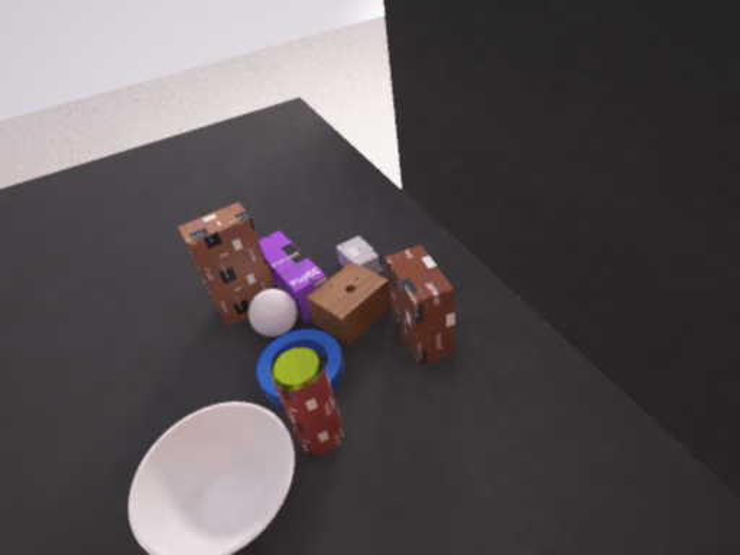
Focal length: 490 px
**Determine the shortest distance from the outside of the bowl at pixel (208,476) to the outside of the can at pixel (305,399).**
0.8 centimetres

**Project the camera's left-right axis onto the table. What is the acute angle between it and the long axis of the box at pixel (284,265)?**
55 deg

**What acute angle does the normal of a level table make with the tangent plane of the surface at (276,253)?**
90 deg

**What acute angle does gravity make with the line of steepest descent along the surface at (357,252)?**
90 deg

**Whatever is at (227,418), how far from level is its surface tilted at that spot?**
59 deg

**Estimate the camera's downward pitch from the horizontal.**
42 deg

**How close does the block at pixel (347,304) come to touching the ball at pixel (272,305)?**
2.0 centimetres

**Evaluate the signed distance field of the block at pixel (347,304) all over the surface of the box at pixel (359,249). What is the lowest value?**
1.0 centimetres

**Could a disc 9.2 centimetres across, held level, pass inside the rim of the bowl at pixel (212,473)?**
Yes

